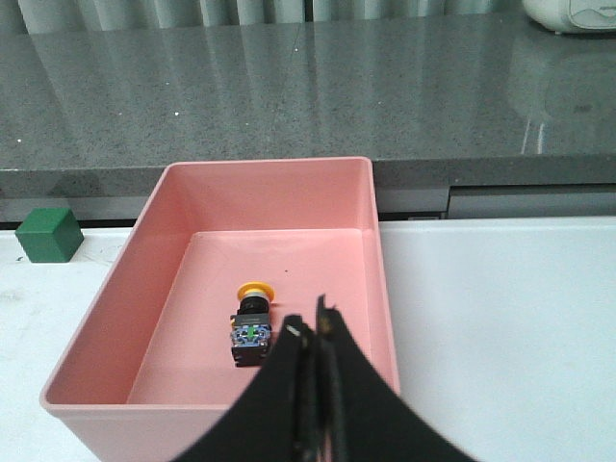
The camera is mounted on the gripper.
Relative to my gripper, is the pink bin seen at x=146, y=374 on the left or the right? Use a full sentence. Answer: Horizontally, the pink bin seen at x=146, y=374 is offset from the gripper to the left.
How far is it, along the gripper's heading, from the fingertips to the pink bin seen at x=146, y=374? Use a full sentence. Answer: Looking down the gripper's axis, the fingertips are behind the pink bin seen at x=146, y=374 by 26.2 centimetres.
